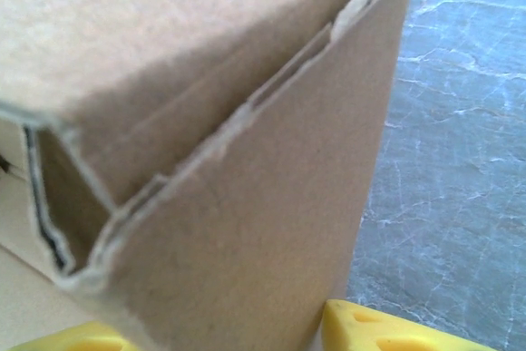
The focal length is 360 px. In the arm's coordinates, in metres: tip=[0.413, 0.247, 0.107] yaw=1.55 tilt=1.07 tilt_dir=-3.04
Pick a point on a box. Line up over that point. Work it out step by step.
Box: pixel (89, 110)
Spot straight below the gripper: (250, 317)
Error right in the image ≈ -0.001 m
Error up in the image ≈ 0.002 m
Image right, in the arm's axes = (cos(yaw), sin(yaw)) = (cos(1.55), sin(1.55)) = (0.021, 1.000)
Image up, in the arm's axes = (-sin(yaw), cos(yaw)) = (-1.000, 0.021)
Move = error right × image right + error up × image up = -0.001 × (0.021, 1.000) + 0.002 × (-1.000, 0.021) = (-0.002, -0.001) m
New position = tip + move = (0.413, 0.247) + (-0.002, -0.001) = (0.411, 0.246) m
Length of the move = √((-0.002)² + (-0.001)²) = 0.002 m
Lined up before moving (within 0.02 m)? 0.002 < 0.02, so yes
